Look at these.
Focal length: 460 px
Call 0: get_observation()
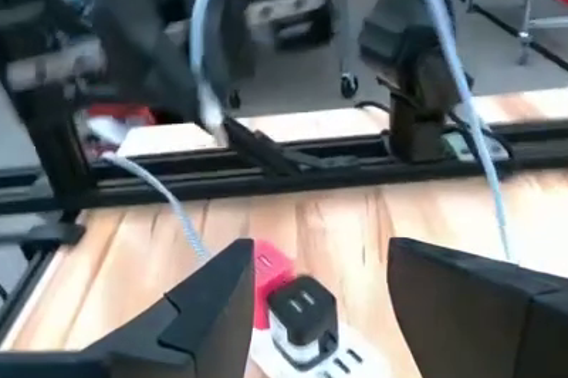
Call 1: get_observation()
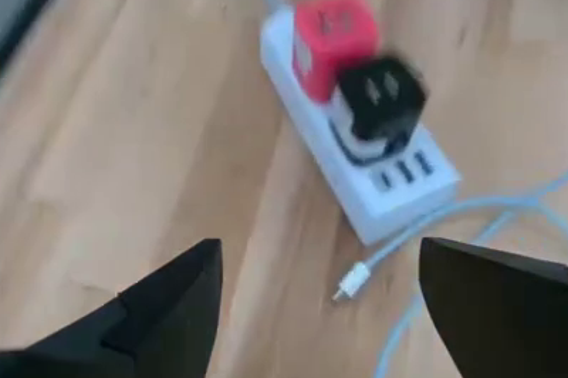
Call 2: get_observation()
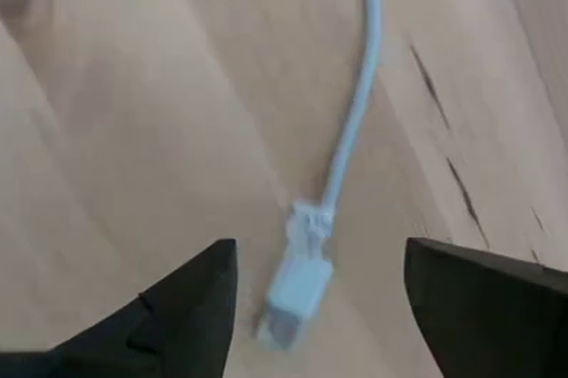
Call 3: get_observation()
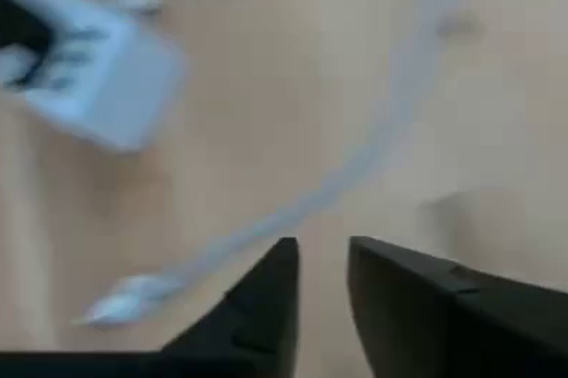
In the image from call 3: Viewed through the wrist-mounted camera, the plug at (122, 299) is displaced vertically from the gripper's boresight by 2 inches down.
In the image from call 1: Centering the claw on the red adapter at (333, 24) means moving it 1 inch right and 2 inches up.
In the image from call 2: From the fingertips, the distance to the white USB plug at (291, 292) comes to 1 inch.
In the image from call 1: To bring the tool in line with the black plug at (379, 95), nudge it right.
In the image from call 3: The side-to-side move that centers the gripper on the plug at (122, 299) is 3 inches left.
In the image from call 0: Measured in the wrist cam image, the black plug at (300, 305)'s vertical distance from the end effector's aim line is 4 inches down.
